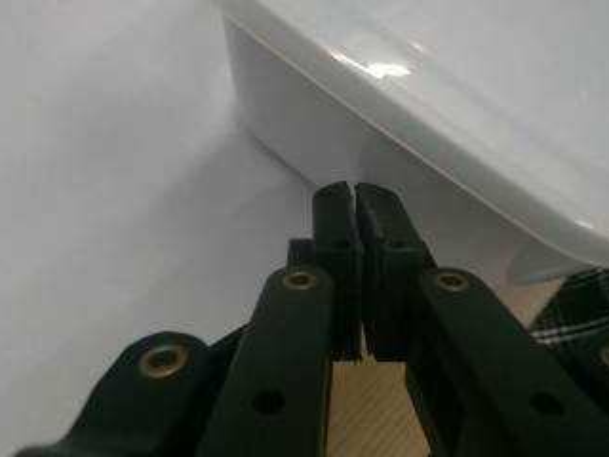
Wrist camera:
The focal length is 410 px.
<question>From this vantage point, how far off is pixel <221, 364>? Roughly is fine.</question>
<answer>7 cm.</answer>
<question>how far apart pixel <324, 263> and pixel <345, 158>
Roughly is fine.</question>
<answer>7 cm.</answer>
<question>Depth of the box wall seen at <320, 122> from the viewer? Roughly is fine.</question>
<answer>14 cm.</answer>
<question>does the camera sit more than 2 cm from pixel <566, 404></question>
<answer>Yes.</answer>
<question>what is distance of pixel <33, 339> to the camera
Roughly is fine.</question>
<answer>15 cm.</answer>
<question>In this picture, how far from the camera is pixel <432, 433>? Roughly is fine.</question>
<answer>7 cm.</answer>
